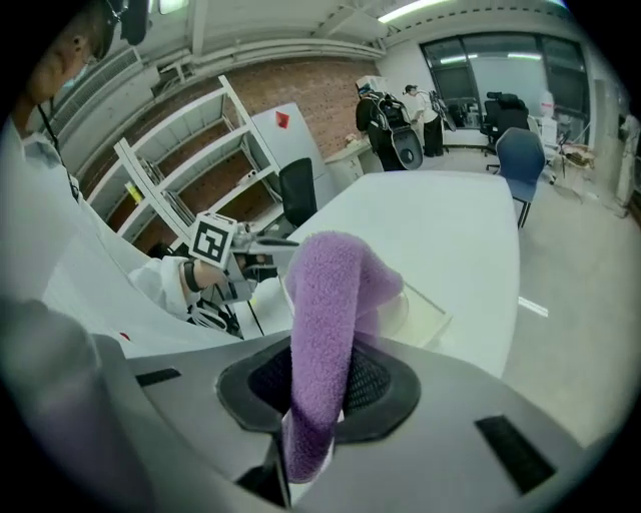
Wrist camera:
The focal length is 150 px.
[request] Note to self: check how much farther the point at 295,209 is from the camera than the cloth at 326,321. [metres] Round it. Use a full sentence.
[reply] The offset in depth of the point at 295,209 relative to the cloth at 326,321 is 1.05 m.
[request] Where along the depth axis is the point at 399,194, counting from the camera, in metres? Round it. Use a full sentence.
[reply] From the lens, the point at 399,194 is about 0.46 m away.
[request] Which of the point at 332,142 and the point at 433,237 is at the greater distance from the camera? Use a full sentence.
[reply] Of the point at 332,142 and the point at 433,237, the one sitting further away is the point at 332,142.
